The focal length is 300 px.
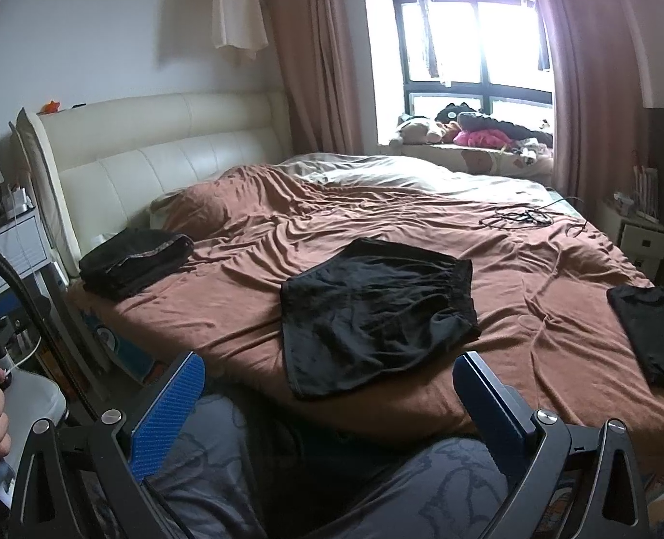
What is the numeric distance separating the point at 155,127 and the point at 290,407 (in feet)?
4.459

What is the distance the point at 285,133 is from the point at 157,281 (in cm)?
163.8

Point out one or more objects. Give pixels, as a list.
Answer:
- rumpled brown cover (525,257)

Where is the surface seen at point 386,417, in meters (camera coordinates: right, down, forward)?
(0.070, 0.191, 0.346)

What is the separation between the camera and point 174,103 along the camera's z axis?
116.8cm

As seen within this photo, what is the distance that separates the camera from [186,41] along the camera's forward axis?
1.181 meters

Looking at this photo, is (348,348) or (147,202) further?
(147,202)

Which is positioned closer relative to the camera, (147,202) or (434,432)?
(434,432)

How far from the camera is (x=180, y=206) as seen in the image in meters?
0.969

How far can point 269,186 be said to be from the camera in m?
1.226

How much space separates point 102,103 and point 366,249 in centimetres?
134.0

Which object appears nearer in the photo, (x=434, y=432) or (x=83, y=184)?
(x=434, y=432)

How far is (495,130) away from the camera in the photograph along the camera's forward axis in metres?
1.739

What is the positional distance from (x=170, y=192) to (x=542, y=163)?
2173 mm

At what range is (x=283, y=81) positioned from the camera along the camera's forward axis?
6.411 feet

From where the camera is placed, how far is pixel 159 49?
3.472 feet

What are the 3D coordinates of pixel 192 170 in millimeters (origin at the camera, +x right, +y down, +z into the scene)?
(-684, -487, 1289)

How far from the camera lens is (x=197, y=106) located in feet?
4.243
